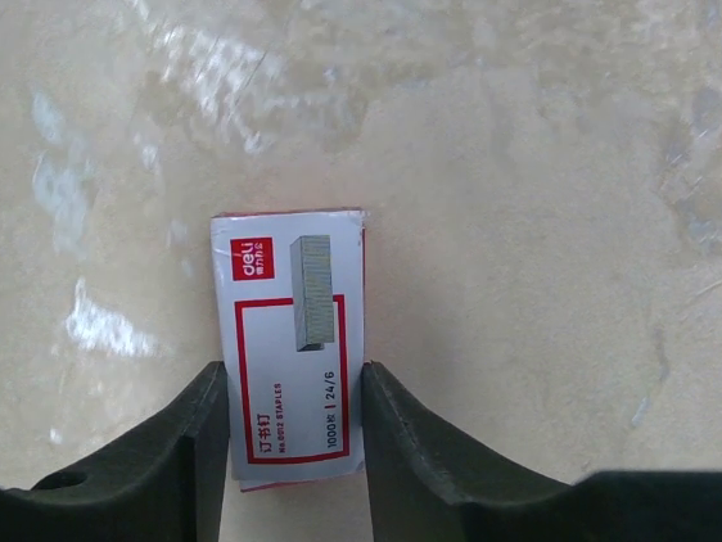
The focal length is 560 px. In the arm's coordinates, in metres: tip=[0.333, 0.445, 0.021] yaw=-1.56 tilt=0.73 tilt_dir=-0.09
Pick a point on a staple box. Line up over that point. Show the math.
Staple box: pixel (292, 344)
Spot straight below the gripper: (296, 371)
Offset right in the picture ~ -0.002 m
Offset up in the picture ~ 0.010 m
Picture right, in the arm's axes = (cos(yaw), sin(yaw)) = (cos(-1.56), sin(-1.56)) = (0.011, -1.000)
Picture up, in the arm's axes = (-sin(yaw), cos(yaw)) = (1.000, 0.011)
Move = offset right * picture right + offset up * picture up = -0.002 * (0.011, -1.000) + 0.010 * (1.000, 0.011) = (0.010, 0.002) m
Target = tip + move = (0.333, 0.445) + (0.010, 0.002) = (0.343, 0.447) m
Distance to move = sqrt(0.010**2 + 0.002**2) = 0.010 m
Already lined up (within 0.02 m)? 0.010 < 0.02, so yes
